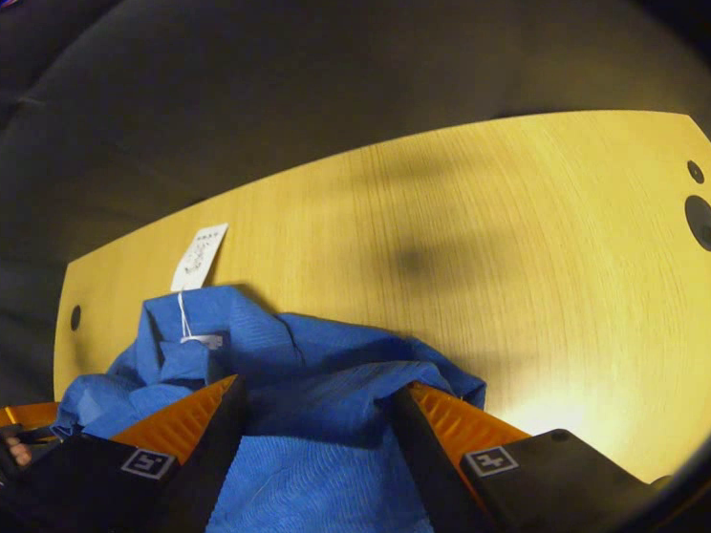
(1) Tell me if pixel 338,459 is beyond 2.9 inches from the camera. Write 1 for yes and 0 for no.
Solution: 1
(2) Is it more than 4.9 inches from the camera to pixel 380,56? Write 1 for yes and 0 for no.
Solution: 1
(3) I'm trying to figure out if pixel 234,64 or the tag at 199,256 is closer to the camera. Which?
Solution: pixel 234,64
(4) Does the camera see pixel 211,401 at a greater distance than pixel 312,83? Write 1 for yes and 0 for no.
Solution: 0
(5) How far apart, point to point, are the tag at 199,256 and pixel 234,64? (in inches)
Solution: 8.4 inches
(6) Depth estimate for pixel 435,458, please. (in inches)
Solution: 3.1 inches
